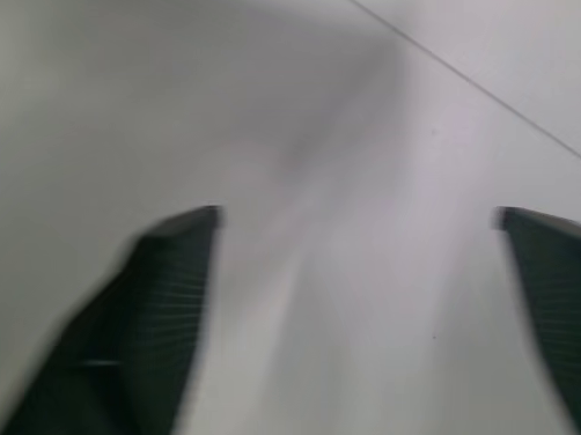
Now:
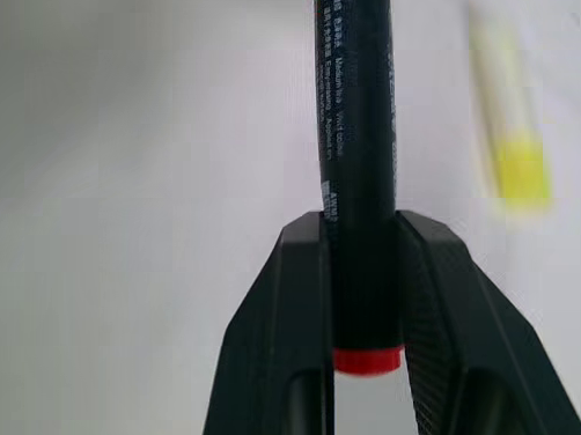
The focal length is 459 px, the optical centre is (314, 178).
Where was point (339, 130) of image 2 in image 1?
moved
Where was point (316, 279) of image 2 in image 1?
on the gripper
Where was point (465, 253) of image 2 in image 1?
on the gripper
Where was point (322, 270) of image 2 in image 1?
on the gripper
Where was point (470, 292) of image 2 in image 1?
on the gripper
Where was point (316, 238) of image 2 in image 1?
on the gripper
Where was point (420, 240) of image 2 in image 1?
on the gripper
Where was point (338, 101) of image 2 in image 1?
moved
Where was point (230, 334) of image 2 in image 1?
on the gripper
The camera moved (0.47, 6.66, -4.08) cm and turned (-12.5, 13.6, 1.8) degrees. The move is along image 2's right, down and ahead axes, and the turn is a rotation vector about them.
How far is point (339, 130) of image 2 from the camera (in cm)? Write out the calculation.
Match in image 1: it moved, so can't triangulate
Depth ≈ 9.2 cm
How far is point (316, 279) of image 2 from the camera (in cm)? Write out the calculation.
Match in image 1: it moves with the camera, so can't triangulate
Depth ≈ 6.8 cm
